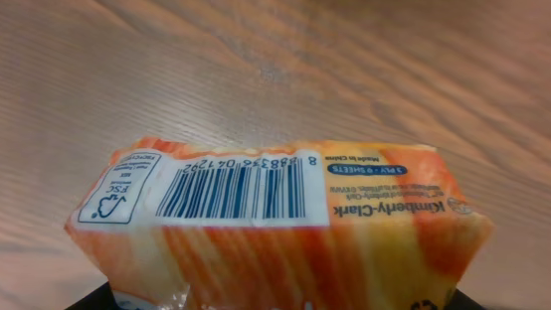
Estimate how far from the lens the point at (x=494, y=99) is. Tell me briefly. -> From where the picture was taken, the point at (x=494, y=99) is about 21.4 cm away.
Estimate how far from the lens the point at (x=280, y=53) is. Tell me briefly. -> From where the picture was taken, the point at (x=280, y=53) is about 20.4 cm away.
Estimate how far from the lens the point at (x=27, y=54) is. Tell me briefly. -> From where the picture was taken, the point at (x=27, y=54) is about 20.3 cm away.
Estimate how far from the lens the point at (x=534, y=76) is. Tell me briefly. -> From where the picture was taken, the point at (x=534, y=76) is about 20.9 cm away.
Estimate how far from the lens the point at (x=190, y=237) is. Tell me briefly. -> From where the picture was taken, the point at (x=190, y=237) is about 5.6 cm away.
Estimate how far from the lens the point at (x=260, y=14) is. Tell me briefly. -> From where the picture was taken, the point at (x=260, y=14) is about 19.6 cm away.
